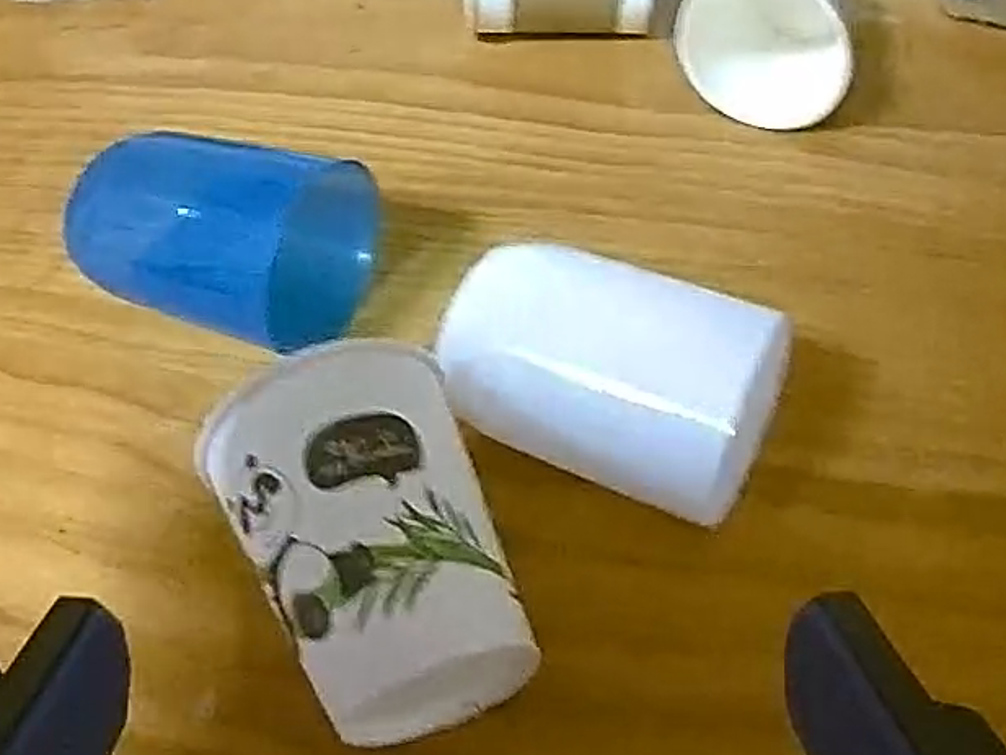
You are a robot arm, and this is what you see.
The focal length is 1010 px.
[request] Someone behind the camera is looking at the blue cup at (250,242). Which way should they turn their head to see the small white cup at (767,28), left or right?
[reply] Right
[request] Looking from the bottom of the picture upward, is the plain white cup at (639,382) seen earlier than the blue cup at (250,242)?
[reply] Yes
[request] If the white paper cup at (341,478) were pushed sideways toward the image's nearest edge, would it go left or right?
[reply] Left
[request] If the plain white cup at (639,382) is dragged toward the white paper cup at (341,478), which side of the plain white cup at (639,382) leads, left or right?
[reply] Left
